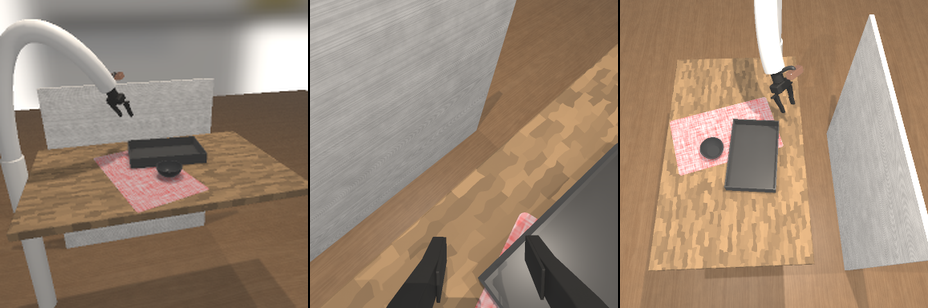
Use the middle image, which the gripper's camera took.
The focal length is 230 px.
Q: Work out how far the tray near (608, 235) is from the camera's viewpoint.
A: about 298 millimetres
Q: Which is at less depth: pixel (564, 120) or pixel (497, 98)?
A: pixel (564, 120)
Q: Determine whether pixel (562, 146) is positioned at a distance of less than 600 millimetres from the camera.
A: yes
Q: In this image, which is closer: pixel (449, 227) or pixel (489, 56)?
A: pixel (449, 227)
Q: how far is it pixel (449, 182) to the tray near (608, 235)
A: about 921 millimetres
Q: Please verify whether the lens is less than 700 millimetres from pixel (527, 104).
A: no
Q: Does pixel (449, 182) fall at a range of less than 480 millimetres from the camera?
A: no
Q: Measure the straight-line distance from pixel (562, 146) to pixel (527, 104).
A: about 1151 millimetres
